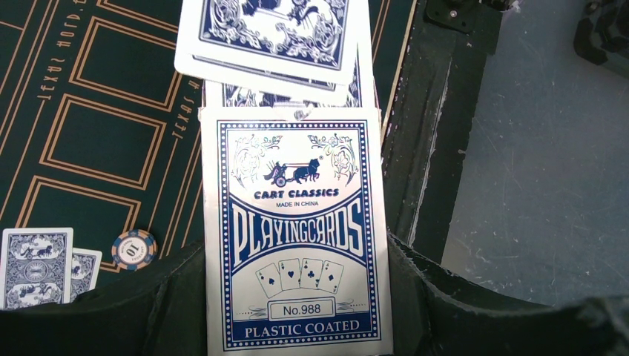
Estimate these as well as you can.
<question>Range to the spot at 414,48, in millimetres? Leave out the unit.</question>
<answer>419</answer>
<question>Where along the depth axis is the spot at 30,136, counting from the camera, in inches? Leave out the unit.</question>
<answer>13.0</answer>
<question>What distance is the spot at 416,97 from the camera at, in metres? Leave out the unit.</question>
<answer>0.415</answer>
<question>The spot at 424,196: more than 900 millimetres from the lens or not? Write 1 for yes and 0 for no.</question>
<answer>0</answer>
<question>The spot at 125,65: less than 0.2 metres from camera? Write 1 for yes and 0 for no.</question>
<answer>0</answer>
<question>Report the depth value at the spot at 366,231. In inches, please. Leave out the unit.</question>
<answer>4.5</answer>
